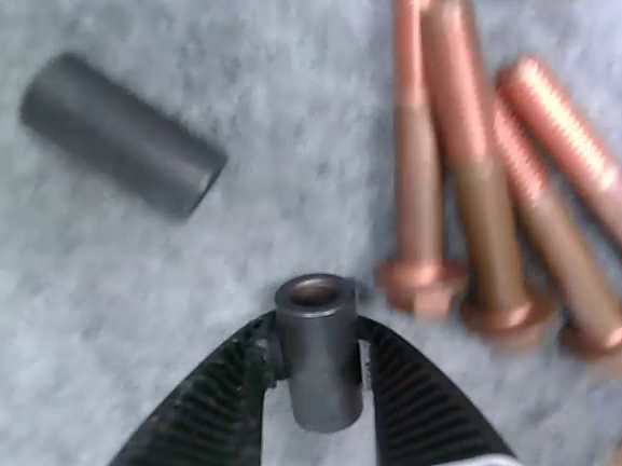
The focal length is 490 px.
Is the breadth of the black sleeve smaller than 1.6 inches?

yes

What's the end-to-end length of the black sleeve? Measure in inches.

Measured along its longest side, the black sleeve is about 1.6 inches.

